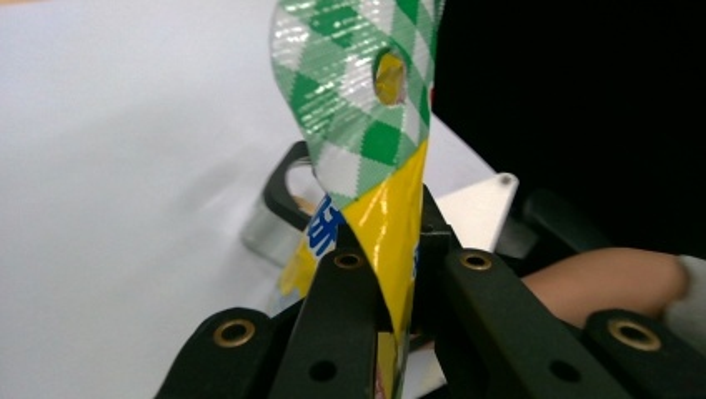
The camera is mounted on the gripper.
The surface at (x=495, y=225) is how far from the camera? 7.5 inches
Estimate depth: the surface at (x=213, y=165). 13.5 inches
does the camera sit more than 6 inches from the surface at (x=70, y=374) yes
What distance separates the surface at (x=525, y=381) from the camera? 1.9 inches
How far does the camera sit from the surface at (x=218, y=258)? 11.8 inches
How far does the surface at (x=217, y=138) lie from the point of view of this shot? 14.1 inches
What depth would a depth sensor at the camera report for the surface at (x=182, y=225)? 11.7 inches
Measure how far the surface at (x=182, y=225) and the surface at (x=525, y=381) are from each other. 11.8 inches
